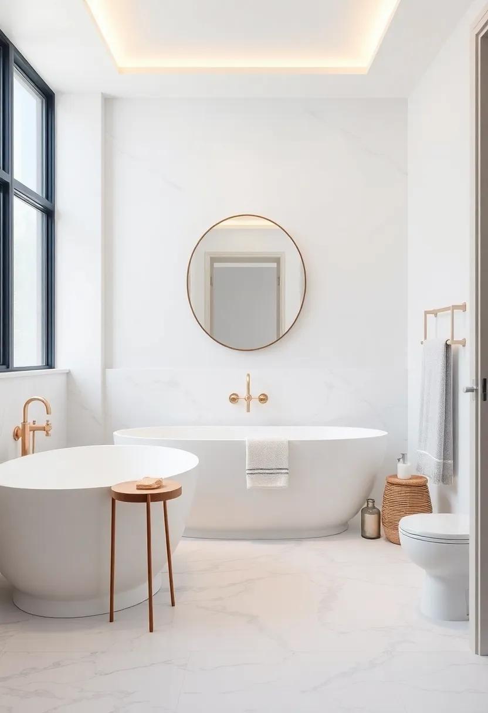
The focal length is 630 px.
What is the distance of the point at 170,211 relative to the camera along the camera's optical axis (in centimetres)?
427

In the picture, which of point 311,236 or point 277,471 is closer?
point 277,471

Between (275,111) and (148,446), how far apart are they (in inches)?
96.5

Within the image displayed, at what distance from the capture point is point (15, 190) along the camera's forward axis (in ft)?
11.8

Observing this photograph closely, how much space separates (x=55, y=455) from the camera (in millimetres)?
3215

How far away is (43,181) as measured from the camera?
414 cm

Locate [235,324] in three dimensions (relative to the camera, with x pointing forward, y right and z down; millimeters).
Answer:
(4227, -57, -216)

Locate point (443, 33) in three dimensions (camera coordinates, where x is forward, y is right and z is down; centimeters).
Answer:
(336, 107, -173)

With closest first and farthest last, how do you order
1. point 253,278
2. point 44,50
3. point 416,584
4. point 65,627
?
1. point 65,627
2. point 416,584
3. point 44,50
4. point 253,278

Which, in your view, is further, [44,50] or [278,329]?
[278,329]

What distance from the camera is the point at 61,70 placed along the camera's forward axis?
383 centimetres

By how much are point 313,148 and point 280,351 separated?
1.40 metres

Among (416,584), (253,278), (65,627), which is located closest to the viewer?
(65,627)

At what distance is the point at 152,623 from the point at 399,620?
99 centimetres

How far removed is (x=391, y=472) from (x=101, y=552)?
91.3 inches

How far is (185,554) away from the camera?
3.36 metres

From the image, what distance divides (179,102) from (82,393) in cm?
208

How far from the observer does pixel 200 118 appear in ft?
14.0

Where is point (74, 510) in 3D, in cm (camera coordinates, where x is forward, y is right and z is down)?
(239, -65, 59)

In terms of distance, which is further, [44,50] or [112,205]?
[112,205]

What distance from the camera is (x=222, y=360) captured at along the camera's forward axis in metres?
4.28

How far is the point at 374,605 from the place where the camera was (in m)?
2.69

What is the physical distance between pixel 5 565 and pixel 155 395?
6.06 feet
